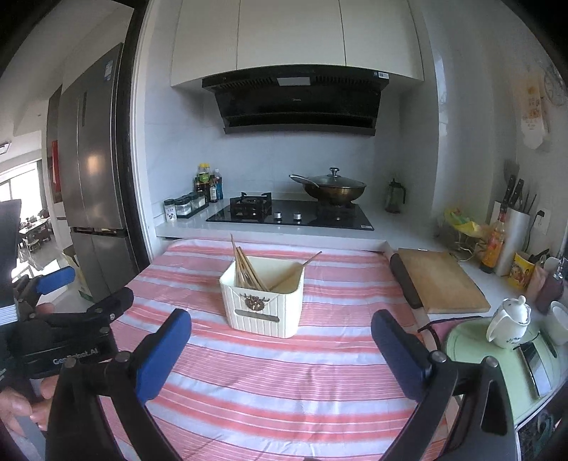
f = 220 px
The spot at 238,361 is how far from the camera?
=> It's 38.4 cm away.
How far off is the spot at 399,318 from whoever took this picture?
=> Approximately 46.3 cm.
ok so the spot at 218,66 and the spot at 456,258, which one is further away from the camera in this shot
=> My answer is the spot at 218,66.
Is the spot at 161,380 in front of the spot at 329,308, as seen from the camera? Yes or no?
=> yes
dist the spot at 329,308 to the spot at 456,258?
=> About 52.5 cm.
